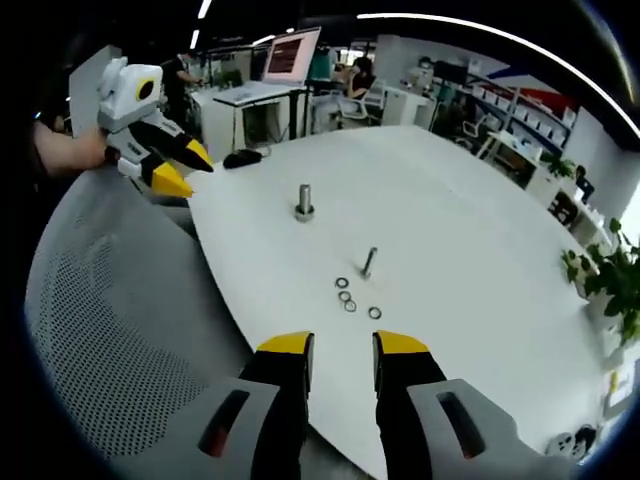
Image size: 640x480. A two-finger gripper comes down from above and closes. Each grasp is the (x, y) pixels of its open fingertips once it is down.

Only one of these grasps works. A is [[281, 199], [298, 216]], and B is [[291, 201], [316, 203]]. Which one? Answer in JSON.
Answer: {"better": "B", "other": "misses"}

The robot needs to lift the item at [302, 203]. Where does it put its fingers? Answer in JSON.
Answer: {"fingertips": [[290, 202], [318, 199]]}

